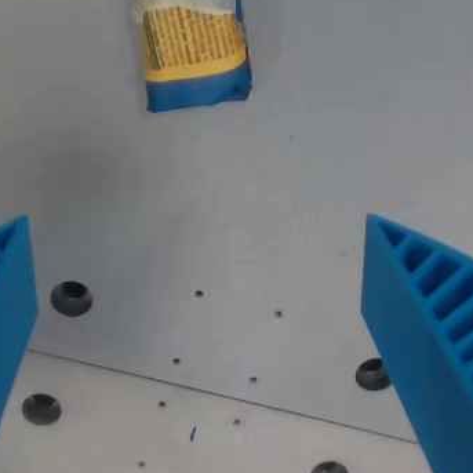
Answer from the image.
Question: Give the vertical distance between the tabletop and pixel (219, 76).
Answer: 2.3cm

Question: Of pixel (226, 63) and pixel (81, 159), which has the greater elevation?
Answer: pixel (226, 63)

